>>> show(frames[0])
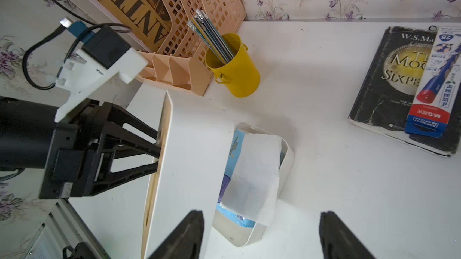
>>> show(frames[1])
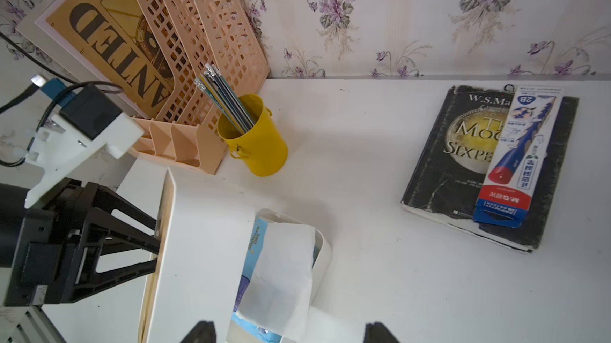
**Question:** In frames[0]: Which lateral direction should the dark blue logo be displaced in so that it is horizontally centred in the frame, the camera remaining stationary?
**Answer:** left

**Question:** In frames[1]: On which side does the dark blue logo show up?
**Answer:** right

